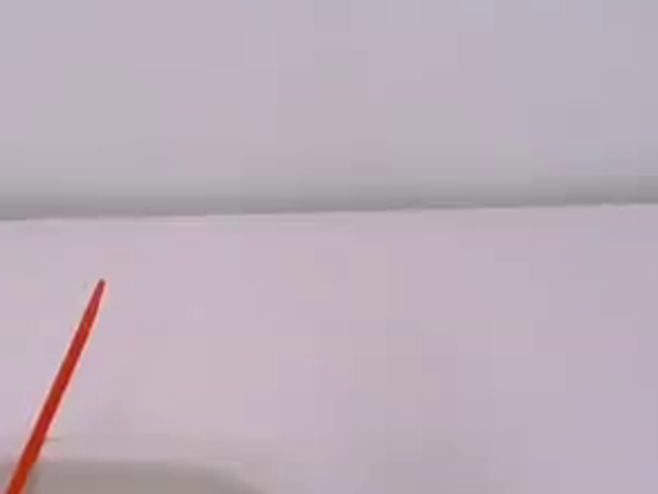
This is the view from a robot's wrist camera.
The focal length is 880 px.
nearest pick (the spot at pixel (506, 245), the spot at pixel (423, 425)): The spot at pixel (423, 425).
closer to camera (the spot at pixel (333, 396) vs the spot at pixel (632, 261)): The spot at pixel (333, 396).
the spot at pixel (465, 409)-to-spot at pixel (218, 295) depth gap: 72 millimetres.
